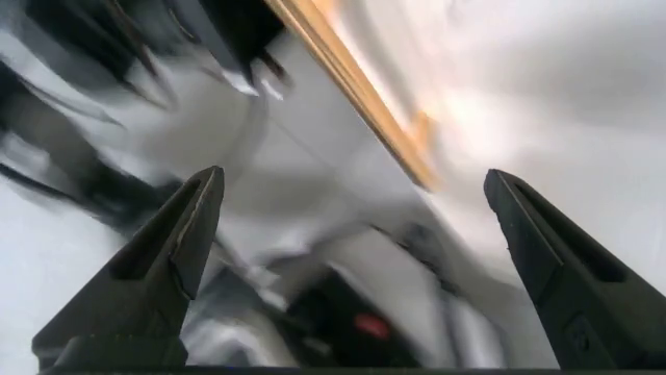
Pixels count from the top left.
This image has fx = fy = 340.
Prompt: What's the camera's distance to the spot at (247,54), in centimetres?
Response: 17.6 cm or so.

